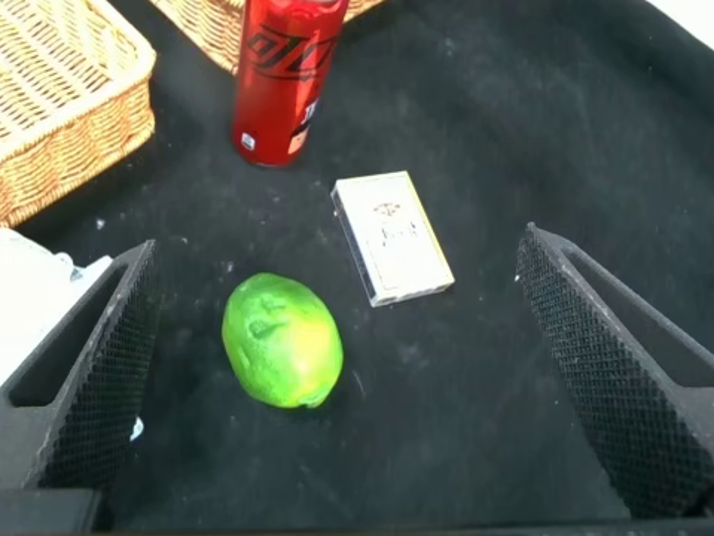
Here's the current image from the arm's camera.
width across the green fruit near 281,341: 2.6 inches.
